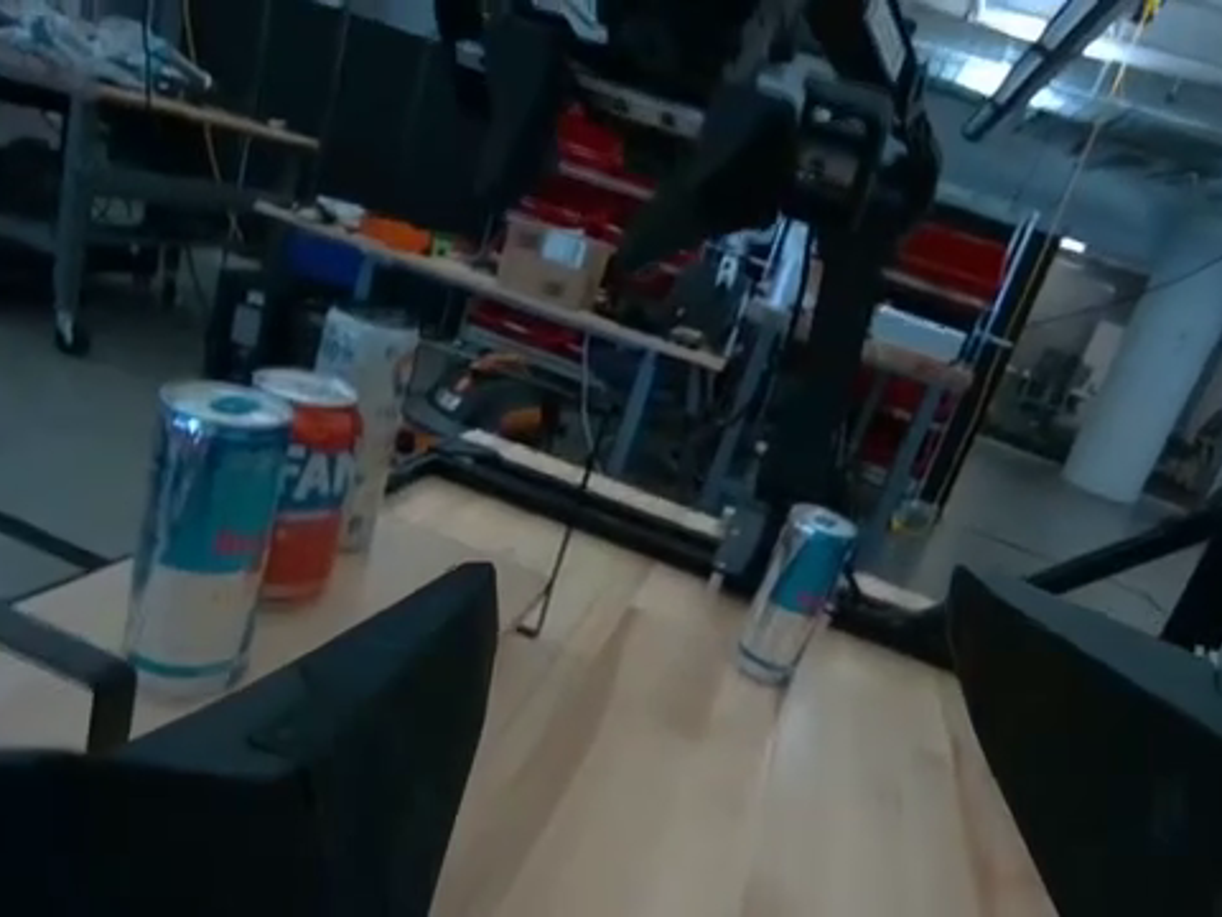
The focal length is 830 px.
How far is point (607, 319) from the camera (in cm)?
328.9
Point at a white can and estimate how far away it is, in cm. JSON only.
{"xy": [367, 340], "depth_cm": 49.5}
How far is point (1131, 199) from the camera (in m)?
4.892
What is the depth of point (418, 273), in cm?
333.1
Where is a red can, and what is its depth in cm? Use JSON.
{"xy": [316, 475], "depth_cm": 43.2}
